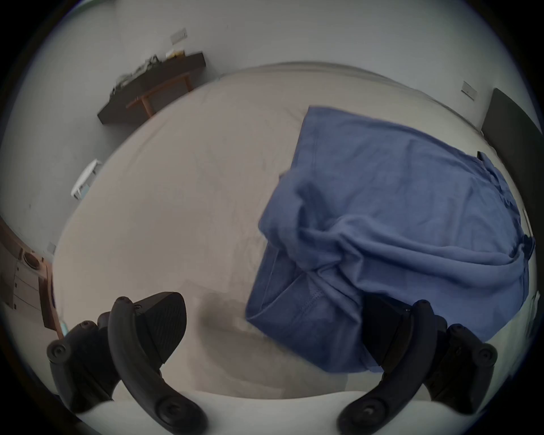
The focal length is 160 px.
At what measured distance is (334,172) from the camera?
0.149m

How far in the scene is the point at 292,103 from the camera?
10.41 inches

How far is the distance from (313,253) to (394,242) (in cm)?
6.4

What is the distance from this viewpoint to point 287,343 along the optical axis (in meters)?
0.082

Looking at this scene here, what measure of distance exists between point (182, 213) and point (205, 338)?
4.56 inches

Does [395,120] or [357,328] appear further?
[395,120]

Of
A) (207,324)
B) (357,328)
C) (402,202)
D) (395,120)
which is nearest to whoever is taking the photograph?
(357,328)

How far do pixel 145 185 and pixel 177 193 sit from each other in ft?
0.270

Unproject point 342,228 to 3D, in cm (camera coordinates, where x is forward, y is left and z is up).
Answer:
(9.5, -4.4, -0.6)

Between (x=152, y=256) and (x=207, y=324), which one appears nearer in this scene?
(x=207, y=324)

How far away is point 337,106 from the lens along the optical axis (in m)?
0.251

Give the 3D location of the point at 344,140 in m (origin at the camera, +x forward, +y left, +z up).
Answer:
(0.181, -0.093, 0.101)

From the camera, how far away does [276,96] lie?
0.987 feet

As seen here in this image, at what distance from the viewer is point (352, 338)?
0.225 ft

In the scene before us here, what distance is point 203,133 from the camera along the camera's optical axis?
0.236 meters

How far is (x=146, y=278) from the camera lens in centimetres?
11.3

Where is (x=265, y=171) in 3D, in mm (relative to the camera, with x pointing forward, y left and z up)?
(162, 7, 48)

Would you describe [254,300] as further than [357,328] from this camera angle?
Yes

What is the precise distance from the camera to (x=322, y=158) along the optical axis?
0.539 feet

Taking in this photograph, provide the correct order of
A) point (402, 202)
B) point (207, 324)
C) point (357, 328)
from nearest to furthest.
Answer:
point (357, 328) → point (207, 324) → point (402, 202)

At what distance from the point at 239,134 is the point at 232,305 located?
0.217 meters

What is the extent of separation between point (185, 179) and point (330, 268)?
0.600 feet

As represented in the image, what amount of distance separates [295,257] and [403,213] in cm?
11.5
